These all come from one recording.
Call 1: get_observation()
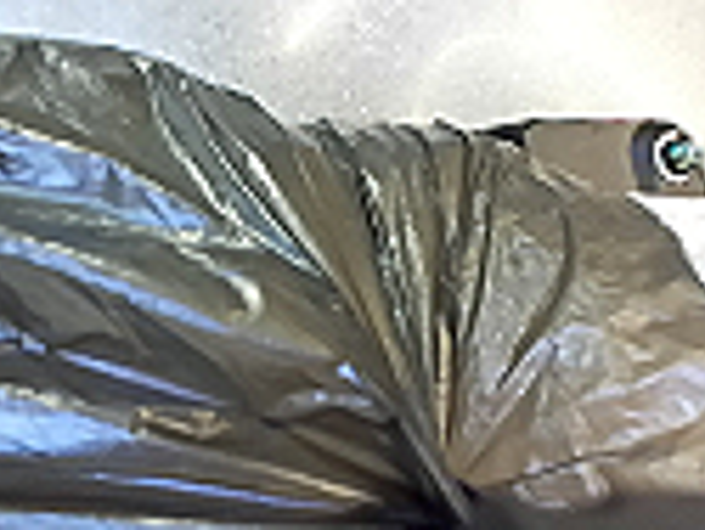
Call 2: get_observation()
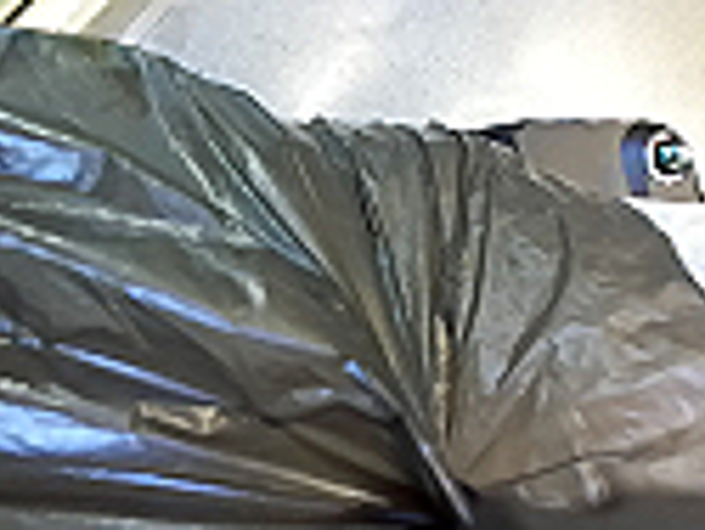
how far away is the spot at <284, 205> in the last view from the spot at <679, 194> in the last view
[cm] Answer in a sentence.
It comes to 55.2 cm.

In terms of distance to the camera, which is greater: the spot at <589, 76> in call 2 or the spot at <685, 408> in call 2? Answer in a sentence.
The more distant is the spot at <589, 76> in call 2.

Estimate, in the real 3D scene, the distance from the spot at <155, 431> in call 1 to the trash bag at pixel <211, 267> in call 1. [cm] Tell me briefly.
About 4.2 cm apart.

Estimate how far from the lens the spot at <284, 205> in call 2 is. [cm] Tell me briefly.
About 13.4 cm.

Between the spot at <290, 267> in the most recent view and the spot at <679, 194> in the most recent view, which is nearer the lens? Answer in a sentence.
The spot at <290, 267> in the most recent view is closest.

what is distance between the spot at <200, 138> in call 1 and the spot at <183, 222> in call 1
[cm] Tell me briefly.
~2.7 cm

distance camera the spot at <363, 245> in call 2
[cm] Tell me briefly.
Roughly 13.5 cm from the viewpoint.

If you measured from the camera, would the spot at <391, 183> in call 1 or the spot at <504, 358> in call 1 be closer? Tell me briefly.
Closer: the spot at <504, 358> in call 1

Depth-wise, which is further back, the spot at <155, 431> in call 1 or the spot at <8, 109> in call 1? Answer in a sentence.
The spot at <8, 109> in call 1 is further away.

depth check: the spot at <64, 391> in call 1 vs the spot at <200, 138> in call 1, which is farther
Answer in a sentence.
The spot at <200, 138> in call 1 is further.

